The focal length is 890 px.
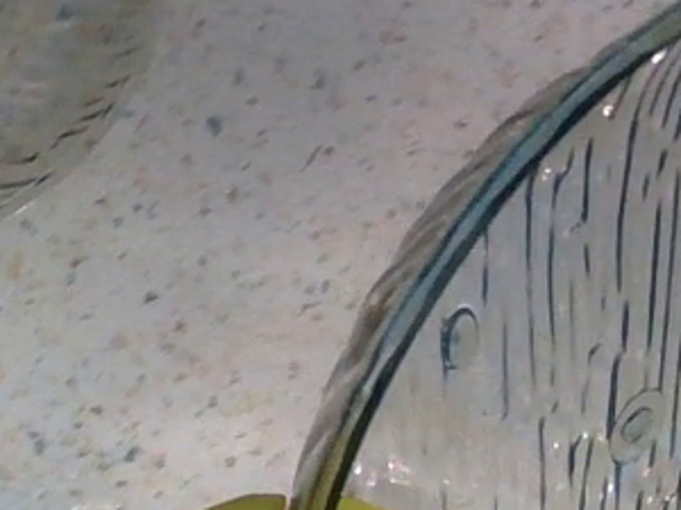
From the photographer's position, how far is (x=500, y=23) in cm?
22.0

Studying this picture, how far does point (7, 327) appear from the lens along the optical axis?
0.18m

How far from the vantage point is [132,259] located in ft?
0.61

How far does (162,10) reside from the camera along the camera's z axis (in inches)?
7.16

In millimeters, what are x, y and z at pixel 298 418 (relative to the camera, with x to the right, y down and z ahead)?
(-10, 39, 211)

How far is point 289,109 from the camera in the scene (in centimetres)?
19.8

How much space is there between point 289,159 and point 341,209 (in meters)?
0.02

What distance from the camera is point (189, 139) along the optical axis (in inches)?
7.43

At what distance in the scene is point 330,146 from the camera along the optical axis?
204 millimetres

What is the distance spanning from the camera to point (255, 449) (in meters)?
0.21

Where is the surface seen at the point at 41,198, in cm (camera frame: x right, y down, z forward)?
(-6.1, -1.2, 17.6)

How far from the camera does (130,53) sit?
0.591ft

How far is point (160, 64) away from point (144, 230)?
0.04 metres

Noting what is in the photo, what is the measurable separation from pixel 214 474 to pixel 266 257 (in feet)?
0.17

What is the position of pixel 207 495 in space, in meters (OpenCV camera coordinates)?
(-0.031, 0.055, 0.203)

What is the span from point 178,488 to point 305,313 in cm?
4.9

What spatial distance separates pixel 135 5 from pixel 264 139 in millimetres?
40
